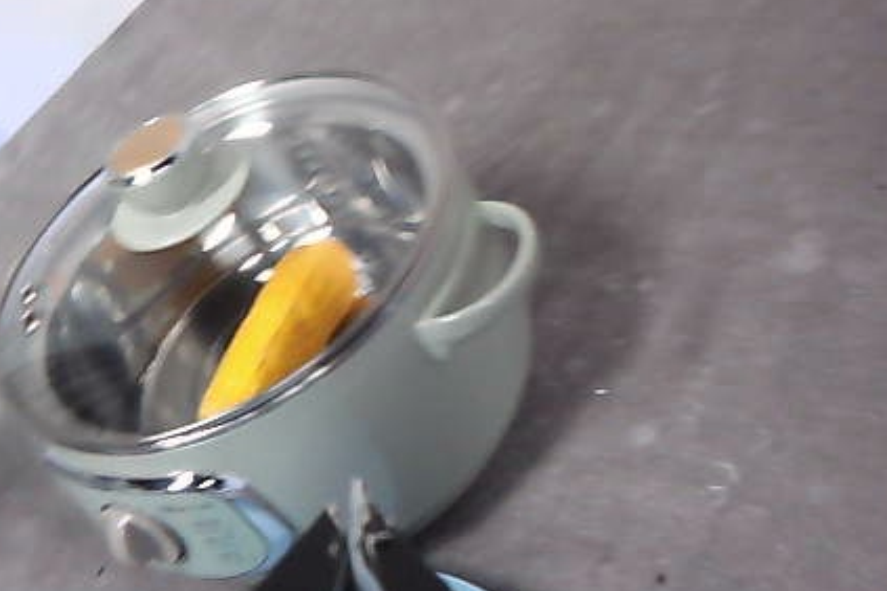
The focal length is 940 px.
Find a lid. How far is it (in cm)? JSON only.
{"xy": [133, 294], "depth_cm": 51.1}
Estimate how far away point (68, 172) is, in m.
0.84
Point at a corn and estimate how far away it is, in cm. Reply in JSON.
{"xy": [300, 309], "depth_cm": 47.0}
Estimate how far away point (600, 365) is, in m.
0.47
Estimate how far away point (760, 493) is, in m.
0.40
